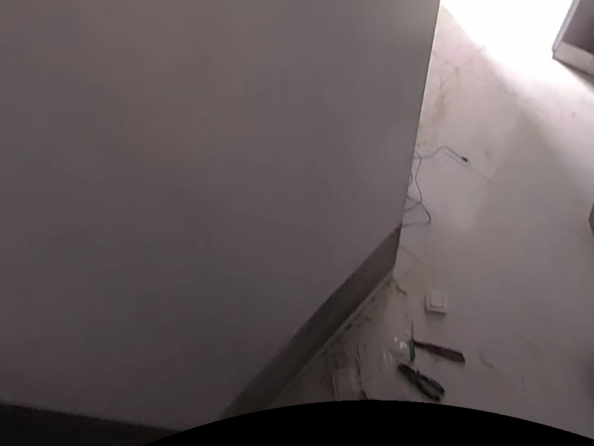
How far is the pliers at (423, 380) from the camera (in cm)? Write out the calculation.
Edge pixels: (397, 368), (443, 396)
Actual size parallel to the image plane ~ 18.4 cm
Apparent size = sqrt((443 - 397)**2 + (396 - 368)**2) = 54 px
Focal length ~ 420 px
Distance from the camera = focal length * actual size / apparent size = 420 * 18.4 / 54 = 143.1 cm
